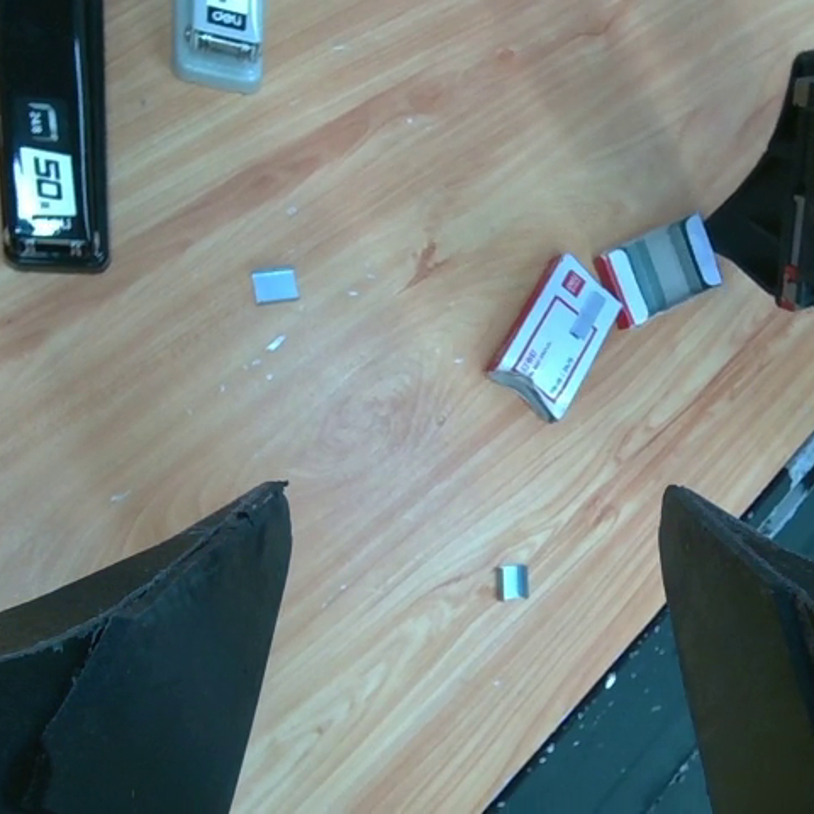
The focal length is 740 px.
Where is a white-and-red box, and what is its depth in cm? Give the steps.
Position in the image: (553, 343)
Edge pixels: (522, 398), (593, 278)
Span in pixels = √((593 - 522)² + (398 - 278)²) = 139 px
Physical span ≈ 6.6 cm
Distance = focal length × physical span / span in pixels = 740 × 6.6 / 139 = 35.1 cm
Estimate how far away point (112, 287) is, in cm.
26.2
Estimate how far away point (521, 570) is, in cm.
32.8
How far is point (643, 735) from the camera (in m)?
0.351
